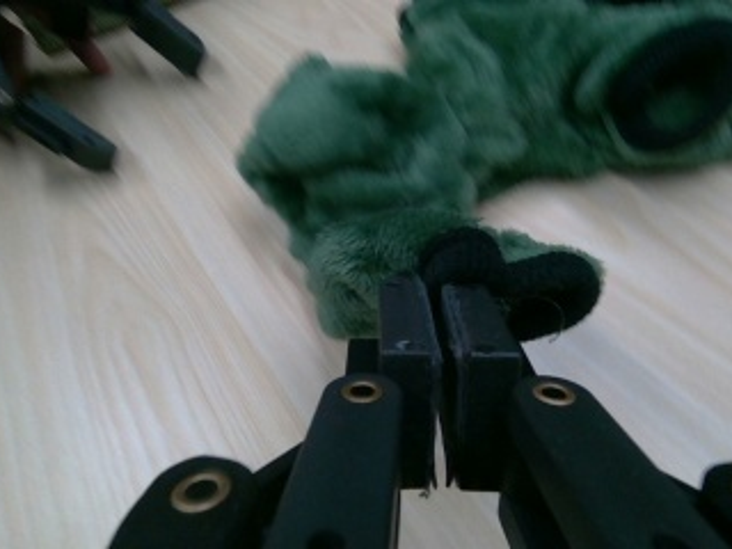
the spot at 508,209 depth from viewpoint (cm)	20
the spot at 680,250 depth from viewpoint (cm)	18
the garment at 534,104 depth from viewpoint (cm)	19
the spot at 367,207 depth from viewpoint (cm)	18
the spot at 719,186 depth from viewpoint (cm)	19
the spot at 701,424 depth from viewpoint (cm)	14
